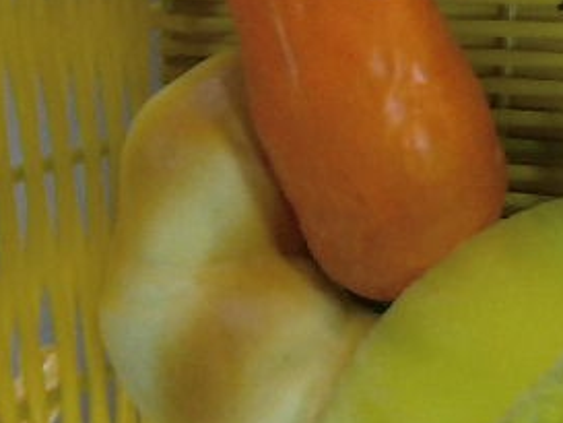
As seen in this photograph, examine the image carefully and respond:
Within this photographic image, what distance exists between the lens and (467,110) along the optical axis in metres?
0.146

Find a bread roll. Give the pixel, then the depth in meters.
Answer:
(211, 333), 0.165 meters

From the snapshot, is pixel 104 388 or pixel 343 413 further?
pixel 104 388

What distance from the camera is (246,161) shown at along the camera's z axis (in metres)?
0.166

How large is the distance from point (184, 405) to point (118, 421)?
0.117ft

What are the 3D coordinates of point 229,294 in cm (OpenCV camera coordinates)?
(-0.9, 1.4, 16.5)

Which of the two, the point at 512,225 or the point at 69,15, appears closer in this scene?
the point at 512,225

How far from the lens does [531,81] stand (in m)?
0.171

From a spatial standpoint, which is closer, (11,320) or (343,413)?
(343,413)

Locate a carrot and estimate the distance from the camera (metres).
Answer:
(333, 3), 0.139 metres

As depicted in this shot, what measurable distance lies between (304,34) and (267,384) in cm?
5.8

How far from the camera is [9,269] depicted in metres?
0.176

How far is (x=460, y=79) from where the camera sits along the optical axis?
145 millimetres

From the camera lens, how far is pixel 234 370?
163 mm

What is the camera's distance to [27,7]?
0.171 metres

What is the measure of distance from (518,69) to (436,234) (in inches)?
1.69

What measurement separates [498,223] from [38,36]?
87 millimetres

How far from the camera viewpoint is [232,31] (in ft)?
0.613

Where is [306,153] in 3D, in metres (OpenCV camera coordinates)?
(0.004, -0.009, 0.150)
